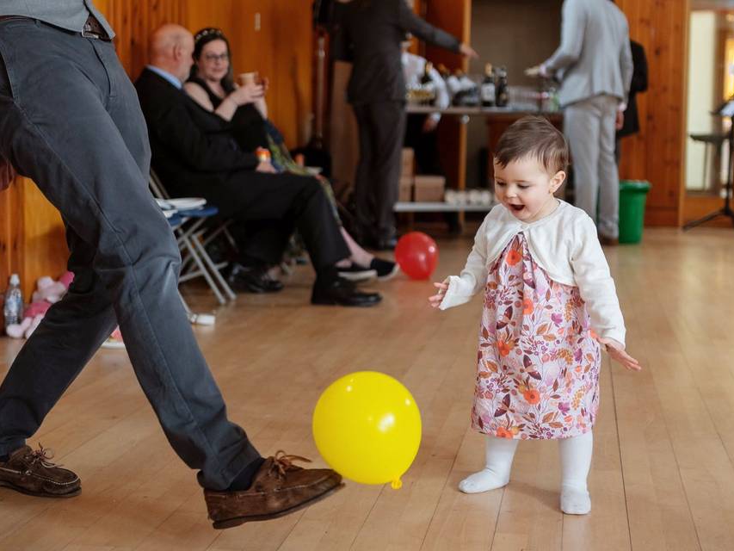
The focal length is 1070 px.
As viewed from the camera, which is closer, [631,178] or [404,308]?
[404,308]

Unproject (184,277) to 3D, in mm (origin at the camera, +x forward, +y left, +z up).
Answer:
(4587, 780, -9)

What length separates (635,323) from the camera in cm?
461

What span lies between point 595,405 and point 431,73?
608 centimetres

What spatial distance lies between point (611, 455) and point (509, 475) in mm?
329

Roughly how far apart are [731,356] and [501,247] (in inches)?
77.8

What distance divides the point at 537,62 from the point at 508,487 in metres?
8.46

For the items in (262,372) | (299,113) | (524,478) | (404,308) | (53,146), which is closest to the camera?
(53,146)

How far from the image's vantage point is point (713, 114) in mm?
9333

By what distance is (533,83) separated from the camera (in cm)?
1027

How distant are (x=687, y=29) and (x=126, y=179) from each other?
8.30m

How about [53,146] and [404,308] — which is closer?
[53,146]

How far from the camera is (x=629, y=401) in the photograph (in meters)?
3.21

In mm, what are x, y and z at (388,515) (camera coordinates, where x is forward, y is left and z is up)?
(2213, -44, -494)

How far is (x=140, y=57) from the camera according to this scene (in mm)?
5217

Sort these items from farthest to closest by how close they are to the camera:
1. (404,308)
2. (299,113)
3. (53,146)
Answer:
1. (299,113)
2. (404,308)
3. (53,146)

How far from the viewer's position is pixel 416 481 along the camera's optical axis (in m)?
2.44

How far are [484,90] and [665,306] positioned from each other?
3.35 m

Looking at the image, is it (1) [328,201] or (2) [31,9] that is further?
(1) [328,201]

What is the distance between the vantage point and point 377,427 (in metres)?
1.98

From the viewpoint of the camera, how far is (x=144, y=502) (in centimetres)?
228

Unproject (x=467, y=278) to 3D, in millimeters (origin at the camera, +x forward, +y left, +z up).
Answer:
(2326, -218, -7)

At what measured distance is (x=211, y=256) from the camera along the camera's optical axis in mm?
5626
